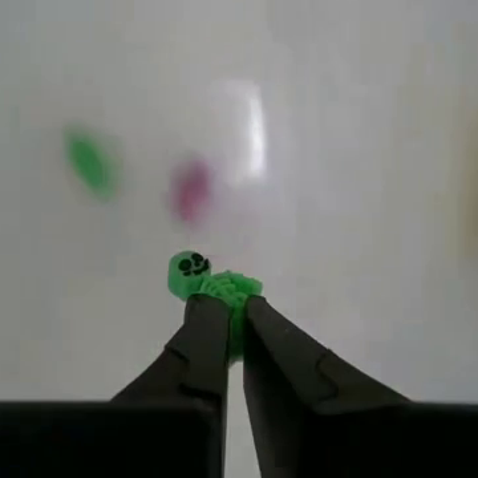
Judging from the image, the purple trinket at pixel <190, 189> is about 3.6 cm long.
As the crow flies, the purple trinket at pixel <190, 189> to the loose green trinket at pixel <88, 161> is 5.8 cm.
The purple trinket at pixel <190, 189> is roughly 2.1 cm across.
